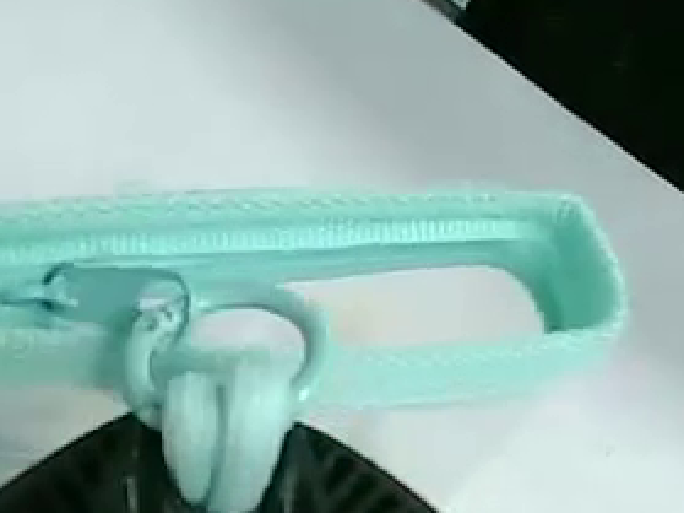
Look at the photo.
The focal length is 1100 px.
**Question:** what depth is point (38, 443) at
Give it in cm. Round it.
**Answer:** 35 cm

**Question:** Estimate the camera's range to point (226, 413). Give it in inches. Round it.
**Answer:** 5 in

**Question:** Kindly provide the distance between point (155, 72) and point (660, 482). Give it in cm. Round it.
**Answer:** 26 cm

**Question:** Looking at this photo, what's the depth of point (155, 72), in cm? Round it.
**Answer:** 47 cm

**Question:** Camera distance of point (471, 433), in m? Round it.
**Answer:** 0.40 m

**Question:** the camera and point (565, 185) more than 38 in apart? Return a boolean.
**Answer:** false

